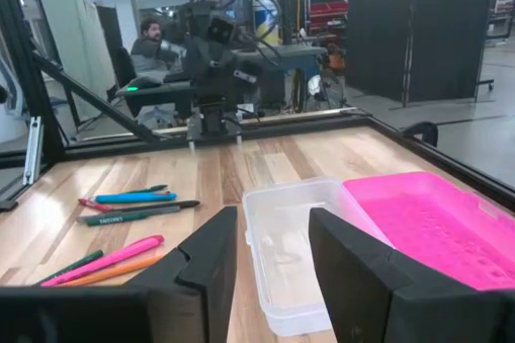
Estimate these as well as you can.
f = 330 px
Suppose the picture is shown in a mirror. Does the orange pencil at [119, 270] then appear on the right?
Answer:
yes
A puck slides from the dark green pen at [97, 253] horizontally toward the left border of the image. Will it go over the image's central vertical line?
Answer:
no
